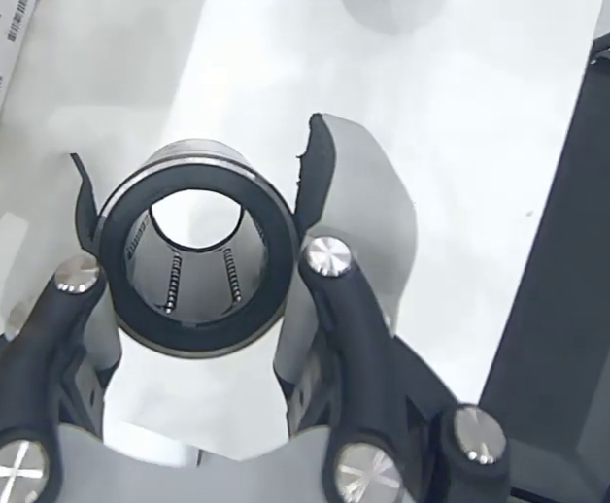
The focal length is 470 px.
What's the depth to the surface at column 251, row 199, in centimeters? 11 cm from the camera.
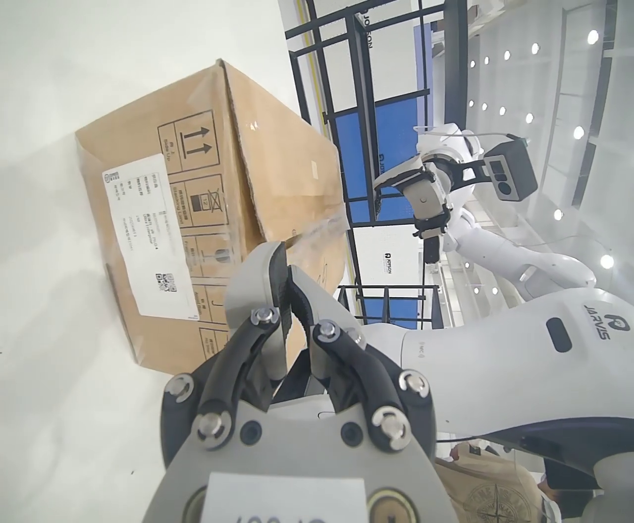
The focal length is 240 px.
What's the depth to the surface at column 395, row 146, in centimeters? 274 cm from the camera.
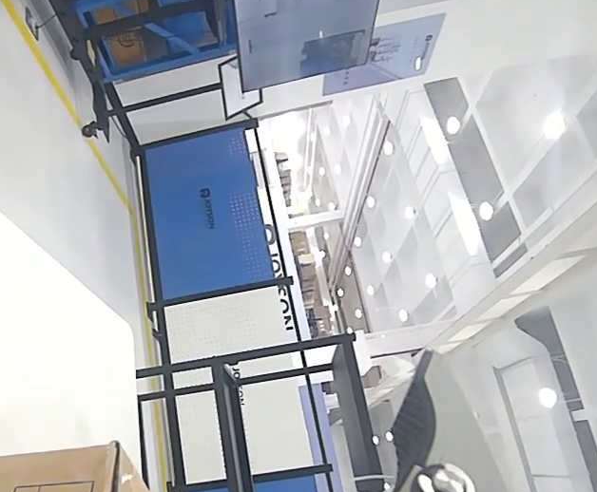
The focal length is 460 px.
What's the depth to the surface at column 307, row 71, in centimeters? 322 cm from the camera.
